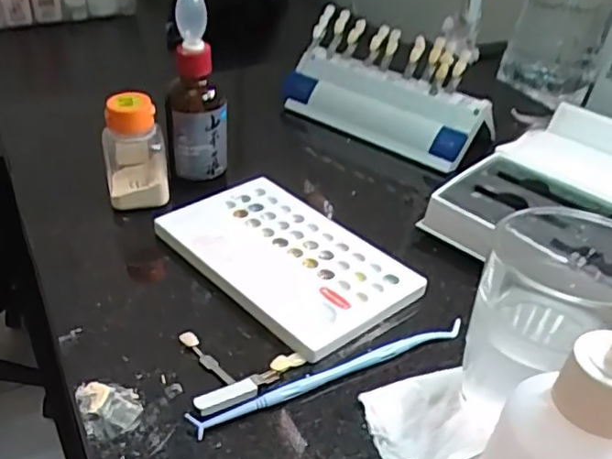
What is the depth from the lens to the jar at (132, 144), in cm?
43.3
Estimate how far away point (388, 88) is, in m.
0.489
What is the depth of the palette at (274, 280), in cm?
39.2
